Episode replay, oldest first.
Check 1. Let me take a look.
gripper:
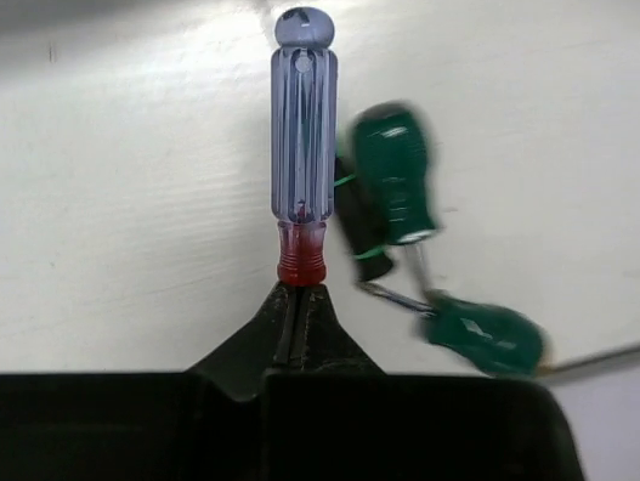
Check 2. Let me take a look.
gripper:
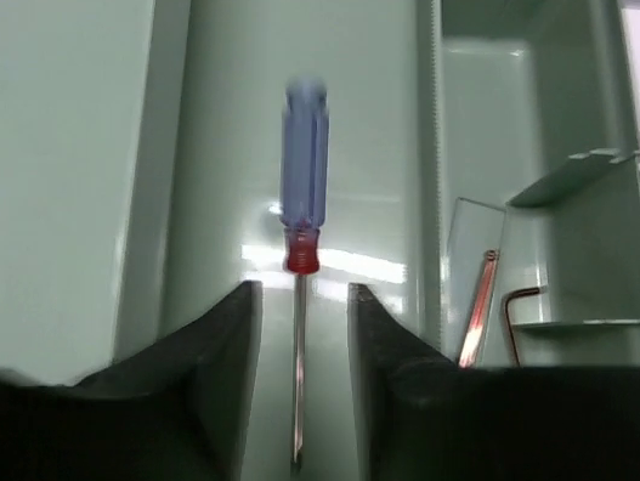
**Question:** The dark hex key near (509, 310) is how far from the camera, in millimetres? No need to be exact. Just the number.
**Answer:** 374

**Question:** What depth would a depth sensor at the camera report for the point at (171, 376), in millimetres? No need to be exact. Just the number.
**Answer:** 76

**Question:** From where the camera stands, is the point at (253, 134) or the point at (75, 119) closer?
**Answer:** point at (75, 119)

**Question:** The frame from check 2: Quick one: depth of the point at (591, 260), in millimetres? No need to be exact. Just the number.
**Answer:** 325

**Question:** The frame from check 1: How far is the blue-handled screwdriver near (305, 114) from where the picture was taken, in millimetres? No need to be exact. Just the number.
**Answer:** 121

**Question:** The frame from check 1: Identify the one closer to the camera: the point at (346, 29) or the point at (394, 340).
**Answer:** point at (346, 29)

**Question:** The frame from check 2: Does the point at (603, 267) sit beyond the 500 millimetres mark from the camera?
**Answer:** no

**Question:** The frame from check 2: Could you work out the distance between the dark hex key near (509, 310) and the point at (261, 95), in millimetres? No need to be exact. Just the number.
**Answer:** 249

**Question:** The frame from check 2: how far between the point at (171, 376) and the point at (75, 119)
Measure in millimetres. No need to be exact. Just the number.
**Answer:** 167

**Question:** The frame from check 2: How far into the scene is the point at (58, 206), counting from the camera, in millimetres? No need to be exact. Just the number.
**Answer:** 195

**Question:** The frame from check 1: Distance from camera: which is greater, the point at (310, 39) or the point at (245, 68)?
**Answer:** point at (245, 68)

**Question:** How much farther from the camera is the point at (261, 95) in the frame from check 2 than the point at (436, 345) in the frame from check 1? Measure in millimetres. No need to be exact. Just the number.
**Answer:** 43

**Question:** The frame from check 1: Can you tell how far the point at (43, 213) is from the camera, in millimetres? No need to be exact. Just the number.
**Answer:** 208

